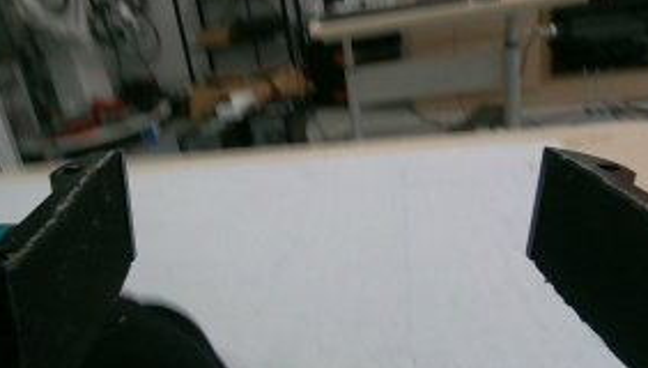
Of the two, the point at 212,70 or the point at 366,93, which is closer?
the point at 366,93

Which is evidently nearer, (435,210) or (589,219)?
(589,219)

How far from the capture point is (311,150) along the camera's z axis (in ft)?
1.60

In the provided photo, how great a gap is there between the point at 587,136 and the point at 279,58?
3.05 meters

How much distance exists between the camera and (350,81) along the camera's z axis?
1.94 metres

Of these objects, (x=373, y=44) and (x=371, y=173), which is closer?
(x=371, y=173)

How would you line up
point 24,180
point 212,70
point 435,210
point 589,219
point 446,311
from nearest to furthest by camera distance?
point 589,219 < point 446,311 < point 435,210 < point 24,180 < point 212,70

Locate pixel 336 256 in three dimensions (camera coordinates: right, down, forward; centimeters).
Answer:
(0.7, 4.3, 30.7)

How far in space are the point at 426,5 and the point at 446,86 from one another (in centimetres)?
48.1

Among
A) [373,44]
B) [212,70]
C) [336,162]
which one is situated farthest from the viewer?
[212,70]

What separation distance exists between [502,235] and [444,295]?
68mm

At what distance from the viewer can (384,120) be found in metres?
2.72

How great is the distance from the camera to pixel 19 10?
254.7 centimetres

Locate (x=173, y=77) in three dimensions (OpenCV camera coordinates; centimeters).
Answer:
(-109.2, -77.5, 350.4)

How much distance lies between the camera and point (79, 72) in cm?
292.1

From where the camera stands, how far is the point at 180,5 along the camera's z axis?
335.3 cm

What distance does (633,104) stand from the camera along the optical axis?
2472 mm

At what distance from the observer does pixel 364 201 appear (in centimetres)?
36.9

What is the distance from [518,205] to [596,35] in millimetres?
2472

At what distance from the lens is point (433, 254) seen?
0.30m

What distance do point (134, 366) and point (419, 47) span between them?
260.0cm

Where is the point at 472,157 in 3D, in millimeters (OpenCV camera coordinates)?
(119, -22, 417)

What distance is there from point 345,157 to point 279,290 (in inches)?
7.84
